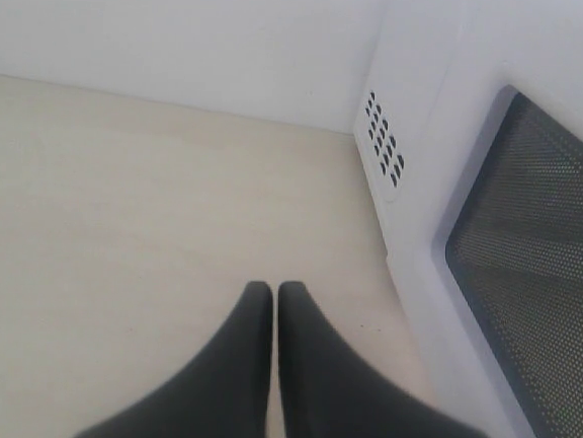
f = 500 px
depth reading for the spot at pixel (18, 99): 0.584m
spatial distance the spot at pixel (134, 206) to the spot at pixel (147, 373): 0.187m
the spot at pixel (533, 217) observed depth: 0.268m
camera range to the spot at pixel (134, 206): 0.460m
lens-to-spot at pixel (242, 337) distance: 0.087m
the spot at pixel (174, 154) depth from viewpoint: 0.552m
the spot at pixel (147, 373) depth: 0.319m
